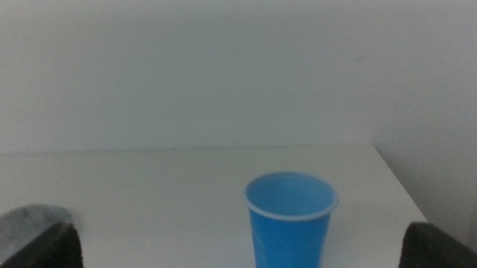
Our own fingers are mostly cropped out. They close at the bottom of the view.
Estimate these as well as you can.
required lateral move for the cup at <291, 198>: Right.
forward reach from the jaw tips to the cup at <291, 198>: 27.3cm.
